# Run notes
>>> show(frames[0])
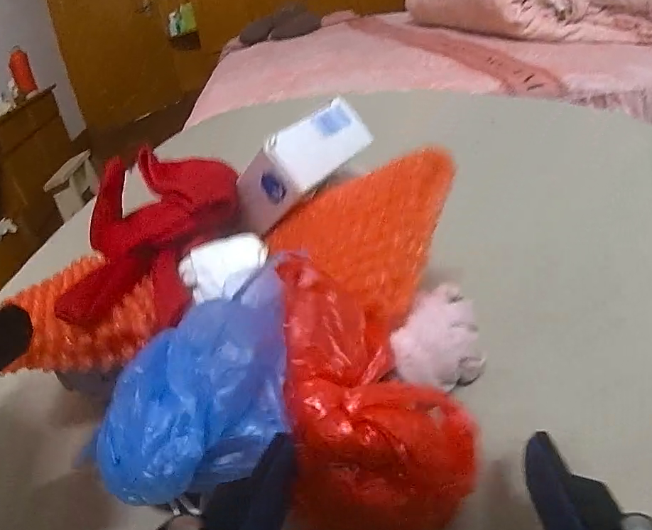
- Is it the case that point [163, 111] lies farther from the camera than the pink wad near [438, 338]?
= yes
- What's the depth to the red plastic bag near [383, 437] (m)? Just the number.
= 0.099
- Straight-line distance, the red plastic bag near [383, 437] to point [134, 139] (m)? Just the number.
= 3.290
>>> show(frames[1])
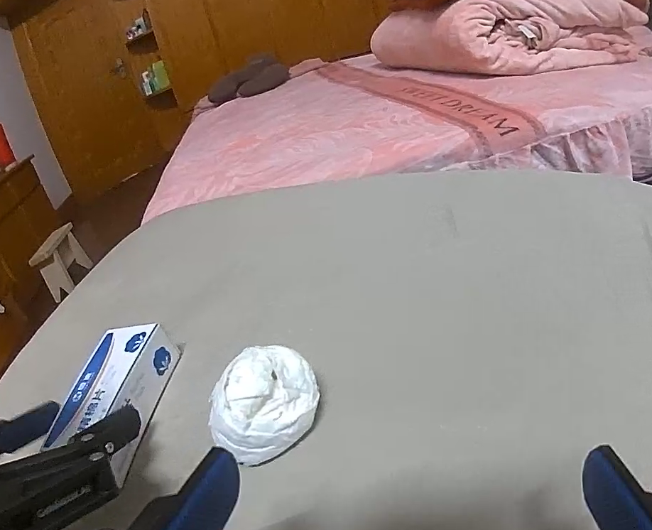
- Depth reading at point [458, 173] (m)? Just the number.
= 0.368
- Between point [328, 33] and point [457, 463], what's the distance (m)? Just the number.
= 3.240
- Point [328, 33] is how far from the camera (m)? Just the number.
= 2.867
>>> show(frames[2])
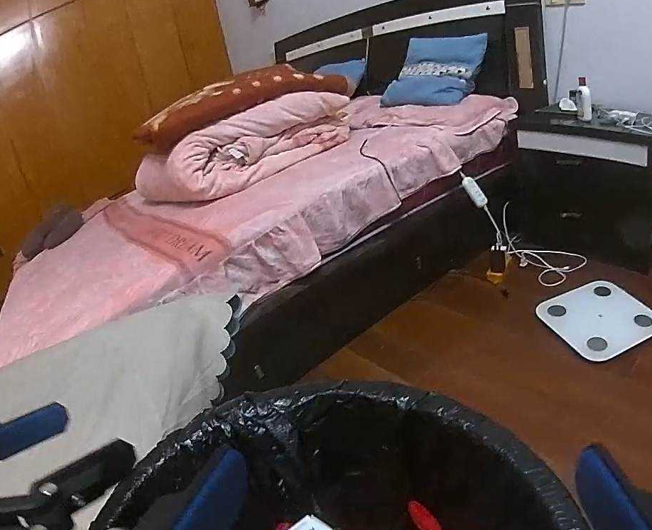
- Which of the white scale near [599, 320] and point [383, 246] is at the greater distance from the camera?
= point [383, 246]
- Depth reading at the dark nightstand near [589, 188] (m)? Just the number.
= 1.164
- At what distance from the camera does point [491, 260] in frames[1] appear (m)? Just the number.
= 0.264
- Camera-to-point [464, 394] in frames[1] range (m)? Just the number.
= 0.188
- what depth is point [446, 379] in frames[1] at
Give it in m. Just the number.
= 0.200
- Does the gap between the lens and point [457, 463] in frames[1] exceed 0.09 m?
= yes
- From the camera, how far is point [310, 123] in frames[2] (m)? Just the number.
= 1.472
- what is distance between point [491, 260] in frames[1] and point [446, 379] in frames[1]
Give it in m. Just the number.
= 0.099
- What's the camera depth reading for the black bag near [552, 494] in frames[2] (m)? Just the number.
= 0.198
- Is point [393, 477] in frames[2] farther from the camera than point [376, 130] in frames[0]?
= no
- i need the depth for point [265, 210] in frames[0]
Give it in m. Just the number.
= 0.213
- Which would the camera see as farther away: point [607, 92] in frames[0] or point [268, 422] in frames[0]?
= point [607, 92] in frames[0]
